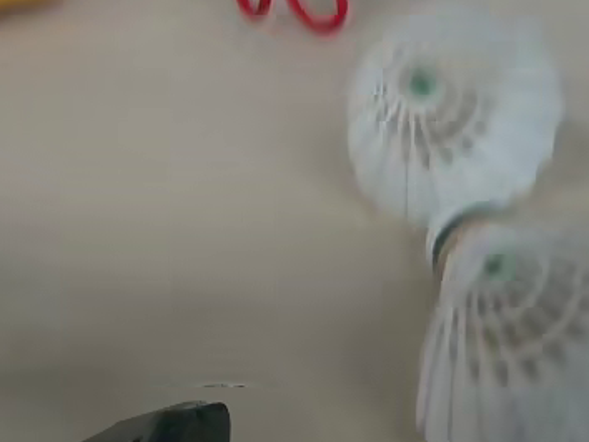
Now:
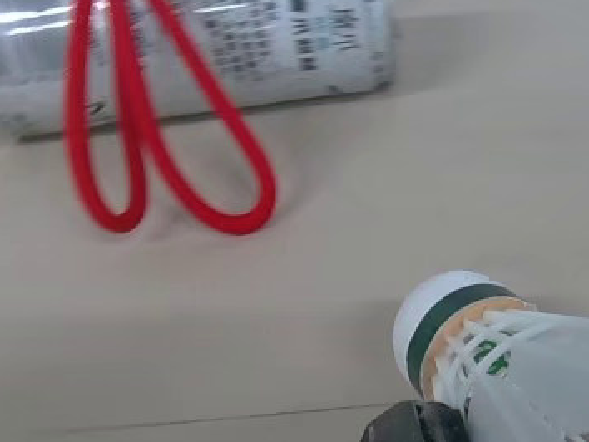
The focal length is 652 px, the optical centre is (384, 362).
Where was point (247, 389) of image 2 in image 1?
[315, 90]
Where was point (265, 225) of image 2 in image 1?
[337, 33]
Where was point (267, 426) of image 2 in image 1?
[323, 102]
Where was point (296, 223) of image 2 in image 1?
[355, 31]
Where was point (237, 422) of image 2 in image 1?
[308, 100]
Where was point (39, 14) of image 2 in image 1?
out of view
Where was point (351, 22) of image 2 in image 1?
out of view
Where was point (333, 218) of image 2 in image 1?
[376, 32]
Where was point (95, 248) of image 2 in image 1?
[238, 29]
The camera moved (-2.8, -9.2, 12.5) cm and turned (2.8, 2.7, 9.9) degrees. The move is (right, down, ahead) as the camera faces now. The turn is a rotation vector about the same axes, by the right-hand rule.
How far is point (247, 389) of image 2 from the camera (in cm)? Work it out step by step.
In image 1: (315, 90)
Lens distortion: small
Without the rotation = (315, 90) rotated by (-2.8, -2.7, -9.9) degrees = (243, 143)
Disparity in y = 143 − 389 = -246 px
Pixels from centre = 143 − 362 = -219 px
Depth = (focal length × move down − pixels from centre × move ahead) / disparity = (652 × (-9.2) − (-219) × 12.5) / (-246) = (-5998.4 − (-2737.5)) / (-246) = -3260.9 / (-246) = 13.3 cm
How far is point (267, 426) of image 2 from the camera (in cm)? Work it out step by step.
In image 1: (323, 102)
Lens distortion: small
Without the rotation = (323, 102) rotated by (-2.8, -2.7, -9.9) degrees = (253, 153)
Disparity in y = 153 − 426 = -273 px
Pixels from centre = 153 − 362 = -209 px
Depth = (focal length × move down − pixels from centre × move ahead) / disparity = (652 × (-9.2) − (-209) × 12.5) / (-273) = (-5998.4 − (-2612.5)) / (-273) = -3385.9 / (-273) = 12.4 cm
